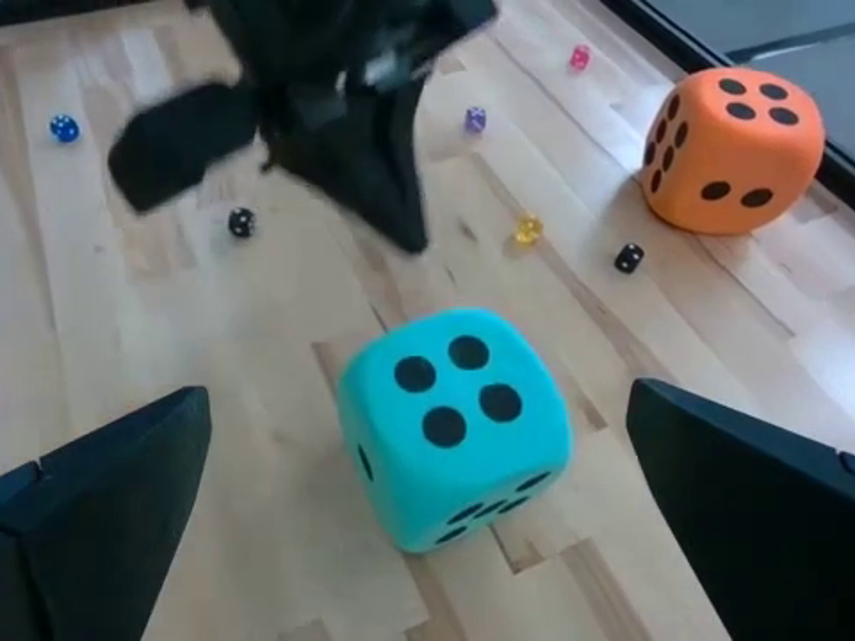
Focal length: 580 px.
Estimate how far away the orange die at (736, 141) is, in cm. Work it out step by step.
Physical size ≈ 10.6 cm
Opposite edges: (713, 234), (754, 70)
Apparent size = √((754 − 713)² + (234 − 70)²) = 169 px
Distance from the camera = focal length × physical size ÷ apparent size = 580 × 10.6 ÷ 169 = 36.4 cm
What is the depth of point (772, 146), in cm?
33.6
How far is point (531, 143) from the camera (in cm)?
44.7
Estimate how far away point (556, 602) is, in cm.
26.5
